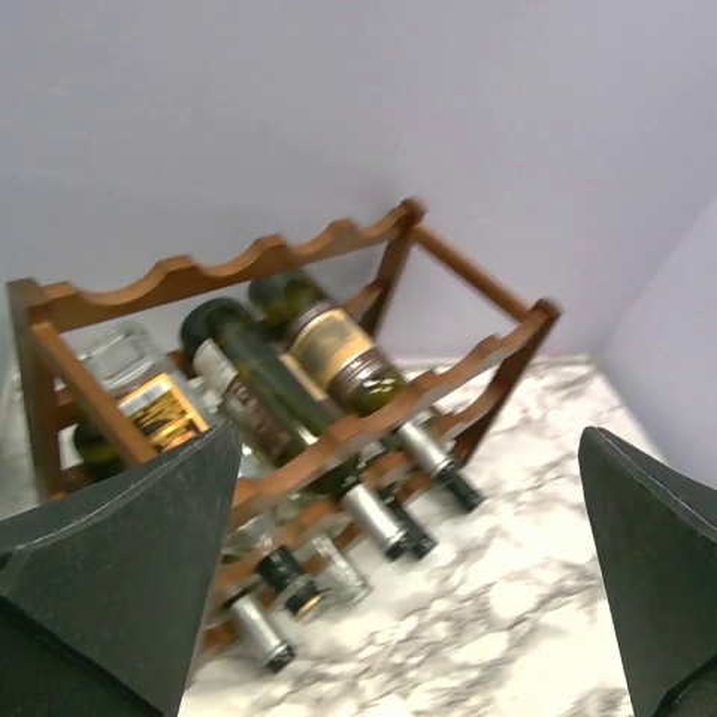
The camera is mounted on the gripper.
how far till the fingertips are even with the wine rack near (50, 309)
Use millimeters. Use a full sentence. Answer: The along-axis distance from the fingertips to the wine rack near (50, 309) works out to 207 mm.
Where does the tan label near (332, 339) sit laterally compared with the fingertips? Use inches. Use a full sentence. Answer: In the left-right direction, the tan label near (332, 339) is displaced from the claw by 3.7 in left.
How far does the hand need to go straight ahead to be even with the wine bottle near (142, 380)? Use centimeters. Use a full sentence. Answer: Along the tool axis, the wine bottle near (142, 380) sits beyond the tool tip by 21.0 cm.
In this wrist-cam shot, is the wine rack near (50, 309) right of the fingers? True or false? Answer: false
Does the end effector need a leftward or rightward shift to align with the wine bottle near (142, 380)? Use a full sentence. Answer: Horizontally, the wine bottle near (142, 380) is offset from the gripper to the left.
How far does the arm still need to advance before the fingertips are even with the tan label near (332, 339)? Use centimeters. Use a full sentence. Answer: Only counting the approach direction, the tan label near (332, 339) is forward of the fingertip plane by 31.3 cm.
